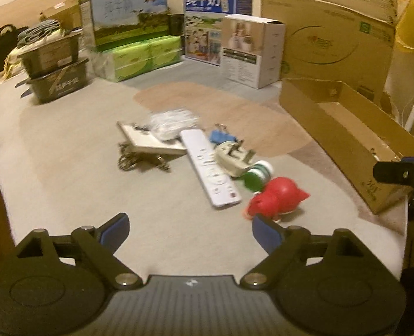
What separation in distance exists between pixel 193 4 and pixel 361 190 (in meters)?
0.71

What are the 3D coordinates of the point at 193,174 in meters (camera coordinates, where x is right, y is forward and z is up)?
(-0.019, 0.307, -0.009)

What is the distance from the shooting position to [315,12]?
0.42m

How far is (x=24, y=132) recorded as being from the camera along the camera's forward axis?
1.227ft

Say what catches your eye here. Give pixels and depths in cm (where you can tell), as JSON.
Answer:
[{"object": "large cardboard box", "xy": [330, 35], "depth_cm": 43.3}, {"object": "red toy", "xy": [279, 197], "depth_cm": 23.8}, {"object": "dark cable", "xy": [136, 160]}, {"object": "flat white box", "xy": [150, 140]}, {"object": "cardboard tray", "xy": [330, 122], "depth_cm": 32.8}, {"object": "green-capped bottle", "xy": [256, 176], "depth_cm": 27.3}]

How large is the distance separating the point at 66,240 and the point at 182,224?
17.5 centimetres

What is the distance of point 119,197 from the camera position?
0.886 ft

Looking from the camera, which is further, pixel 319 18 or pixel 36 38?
pixel 36 38

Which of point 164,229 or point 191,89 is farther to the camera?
point 191,89

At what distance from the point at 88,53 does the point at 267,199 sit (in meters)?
0.69

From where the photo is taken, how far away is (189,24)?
646 millimetres

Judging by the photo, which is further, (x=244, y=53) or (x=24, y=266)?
(x=244, y=53)

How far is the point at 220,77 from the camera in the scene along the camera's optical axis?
0.59 m

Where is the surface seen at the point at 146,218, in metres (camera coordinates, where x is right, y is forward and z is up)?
(-0.071, 0.250, -0.061)

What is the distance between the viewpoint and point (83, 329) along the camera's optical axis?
0.04 metres

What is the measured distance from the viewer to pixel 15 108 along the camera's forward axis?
0.47 m

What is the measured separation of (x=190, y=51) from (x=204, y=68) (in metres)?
0.13

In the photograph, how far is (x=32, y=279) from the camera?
46 millimetres
